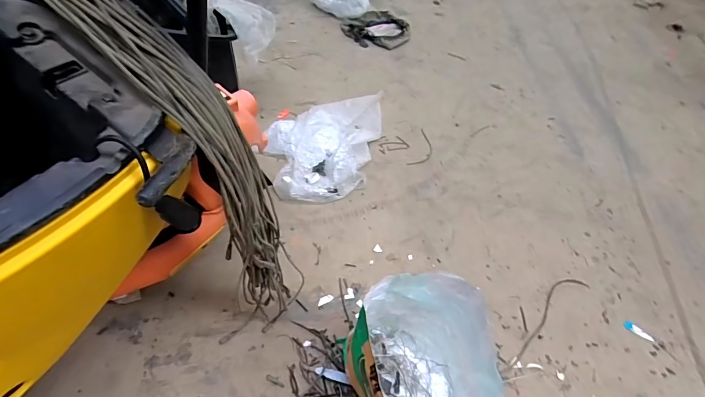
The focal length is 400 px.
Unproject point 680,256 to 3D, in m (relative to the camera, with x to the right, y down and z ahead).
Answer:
(0.804, 0.142, 0.983)

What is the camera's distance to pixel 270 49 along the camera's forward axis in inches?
62.02

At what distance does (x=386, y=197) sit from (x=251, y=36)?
56.8cm

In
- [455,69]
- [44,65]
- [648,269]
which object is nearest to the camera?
[44,65]

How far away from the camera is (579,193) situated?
1.13 m

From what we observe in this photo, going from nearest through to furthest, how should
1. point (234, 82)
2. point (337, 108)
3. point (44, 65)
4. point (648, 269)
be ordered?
point (44, 65)
point (648, 269)
point (234, 82)
point (337, 108)

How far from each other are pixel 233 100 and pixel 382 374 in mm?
586

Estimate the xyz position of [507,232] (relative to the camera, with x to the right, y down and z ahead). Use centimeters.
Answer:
(39.2, 8.6, 100.6)

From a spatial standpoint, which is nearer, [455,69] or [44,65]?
[44,65]

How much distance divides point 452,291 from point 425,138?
69.1 cm

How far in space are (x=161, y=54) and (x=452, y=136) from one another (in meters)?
1.01

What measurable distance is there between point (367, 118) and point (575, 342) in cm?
84.0

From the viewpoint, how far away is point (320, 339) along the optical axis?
32.10 inches

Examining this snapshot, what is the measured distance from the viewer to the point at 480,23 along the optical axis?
181.8 cm

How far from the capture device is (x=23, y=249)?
33.5 centimetres

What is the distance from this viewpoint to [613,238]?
103.1cm

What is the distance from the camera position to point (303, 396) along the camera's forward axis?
2.426ft

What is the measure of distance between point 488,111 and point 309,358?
3.281 feet

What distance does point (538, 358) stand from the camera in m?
0.81

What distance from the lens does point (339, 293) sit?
2.900ft

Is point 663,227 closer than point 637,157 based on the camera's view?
Yes

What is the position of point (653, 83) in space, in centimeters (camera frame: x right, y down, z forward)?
(112.1, -42.9, 148.7)

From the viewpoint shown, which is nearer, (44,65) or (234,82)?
(44,65)
